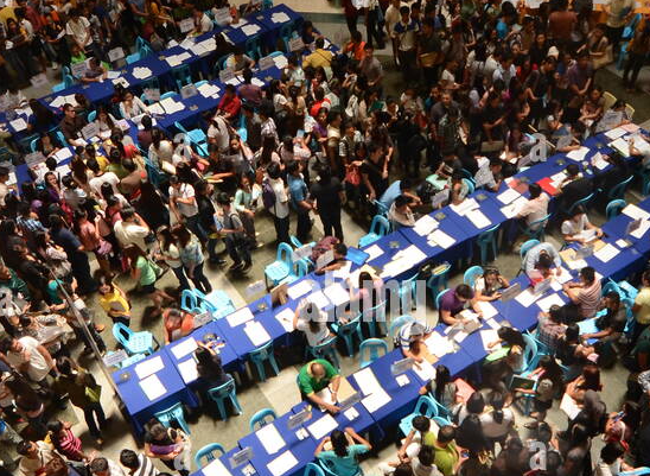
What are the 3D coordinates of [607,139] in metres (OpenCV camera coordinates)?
(4.88, -1.62, 12.40)

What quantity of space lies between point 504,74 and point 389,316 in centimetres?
560

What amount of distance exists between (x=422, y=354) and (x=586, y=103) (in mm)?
6519

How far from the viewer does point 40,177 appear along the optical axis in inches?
533

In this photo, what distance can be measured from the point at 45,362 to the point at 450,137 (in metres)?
7.58

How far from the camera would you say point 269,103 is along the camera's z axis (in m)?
13.6

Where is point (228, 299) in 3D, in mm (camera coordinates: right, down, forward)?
(-1462, 999, 10977)

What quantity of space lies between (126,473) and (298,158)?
6332mm

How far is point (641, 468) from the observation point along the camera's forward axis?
763 centimetres

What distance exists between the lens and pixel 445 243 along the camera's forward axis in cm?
1086

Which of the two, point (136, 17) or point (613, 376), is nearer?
point (613, 376)

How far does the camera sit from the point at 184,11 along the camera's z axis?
18.6 m

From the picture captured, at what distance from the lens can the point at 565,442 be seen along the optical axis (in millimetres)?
7747

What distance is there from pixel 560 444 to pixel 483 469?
1099 millimetres

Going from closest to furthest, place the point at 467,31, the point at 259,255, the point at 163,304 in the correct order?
the point at 163,304, the point at 259,255, the point at 467,31

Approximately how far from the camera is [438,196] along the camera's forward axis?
39.1 ft

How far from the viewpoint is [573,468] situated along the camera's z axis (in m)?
7.22

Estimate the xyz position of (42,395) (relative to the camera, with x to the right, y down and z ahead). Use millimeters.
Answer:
(-3683, 2100, 9267)

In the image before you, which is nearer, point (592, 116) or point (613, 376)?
point (613, 376)

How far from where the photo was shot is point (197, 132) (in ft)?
46.1

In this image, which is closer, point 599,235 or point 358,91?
point 599,235

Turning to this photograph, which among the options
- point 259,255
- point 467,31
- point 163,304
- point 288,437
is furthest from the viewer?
point 467,31

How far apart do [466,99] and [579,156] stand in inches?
92.7
